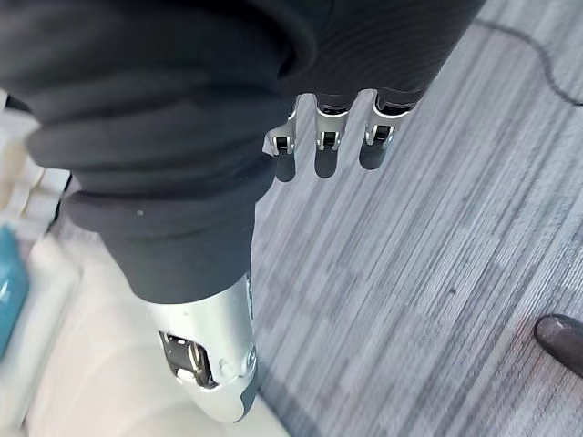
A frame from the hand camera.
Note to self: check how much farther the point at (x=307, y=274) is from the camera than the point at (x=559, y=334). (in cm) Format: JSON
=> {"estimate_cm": 33.9}
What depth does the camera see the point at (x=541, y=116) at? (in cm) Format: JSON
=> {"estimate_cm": 49.3}
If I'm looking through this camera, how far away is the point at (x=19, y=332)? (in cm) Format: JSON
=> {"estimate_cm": 85.5}
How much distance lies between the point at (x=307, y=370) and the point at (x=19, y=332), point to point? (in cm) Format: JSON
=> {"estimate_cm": 91.0}
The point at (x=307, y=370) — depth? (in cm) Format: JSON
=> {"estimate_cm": 68.0}
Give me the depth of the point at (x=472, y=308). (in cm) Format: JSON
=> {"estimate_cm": 49.8}
